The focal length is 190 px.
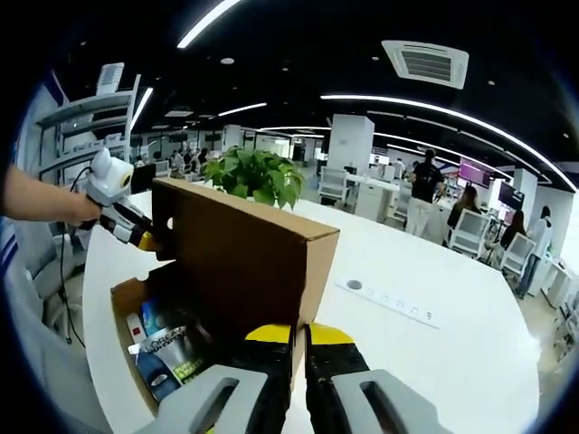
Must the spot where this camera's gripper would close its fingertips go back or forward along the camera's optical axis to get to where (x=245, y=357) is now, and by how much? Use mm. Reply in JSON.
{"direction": "back", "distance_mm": 60}

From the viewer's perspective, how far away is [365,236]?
75.9 centimetres

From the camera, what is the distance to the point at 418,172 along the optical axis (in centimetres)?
215.3

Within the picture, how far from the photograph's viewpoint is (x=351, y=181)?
3.302 meters

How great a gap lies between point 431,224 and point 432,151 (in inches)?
42.66

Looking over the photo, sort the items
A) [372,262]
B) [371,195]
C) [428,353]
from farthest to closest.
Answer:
[371,195], [372,262], [428,353]

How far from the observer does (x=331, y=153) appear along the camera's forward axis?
5182mm

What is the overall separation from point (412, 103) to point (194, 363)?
4.401 metres

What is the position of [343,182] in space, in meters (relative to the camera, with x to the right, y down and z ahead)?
(0.777, -0.856, 3.113)

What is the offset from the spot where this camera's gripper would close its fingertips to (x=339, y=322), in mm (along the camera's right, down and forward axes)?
(71, 121, 214)

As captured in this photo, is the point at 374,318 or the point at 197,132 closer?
the point at 374,318

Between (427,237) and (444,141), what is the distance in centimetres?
444.1

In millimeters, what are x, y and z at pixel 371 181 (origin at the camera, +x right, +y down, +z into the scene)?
(1270, -883, 3045)

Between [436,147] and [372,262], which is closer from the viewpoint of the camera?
[372,262]

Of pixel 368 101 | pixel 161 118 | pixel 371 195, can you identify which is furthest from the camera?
pixel 161 118

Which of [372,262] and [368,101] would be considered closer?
[372,262]

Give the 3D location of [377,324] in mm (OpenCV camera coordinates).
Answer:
(164, 188, 336)

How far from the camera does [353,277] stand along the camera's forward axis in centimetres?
48.9

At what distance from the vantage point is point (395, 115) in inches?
152.89

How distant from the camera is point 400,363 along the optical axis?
0.243m

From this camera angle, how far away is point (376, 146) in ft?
18.120

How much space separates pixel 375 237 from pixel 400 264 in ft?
0.707

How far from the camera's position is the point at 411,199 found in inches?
93.11

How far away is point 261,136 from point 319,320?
20.313 feet

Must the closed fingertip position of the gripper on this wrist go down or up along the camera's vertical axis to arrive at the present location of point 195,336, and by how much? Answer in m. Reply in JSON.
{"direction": "down", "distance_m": 0.082}

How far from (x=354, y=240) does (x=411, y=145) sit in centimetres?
621.8

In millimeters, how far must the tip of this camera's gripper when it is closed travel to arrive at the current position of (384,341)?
270
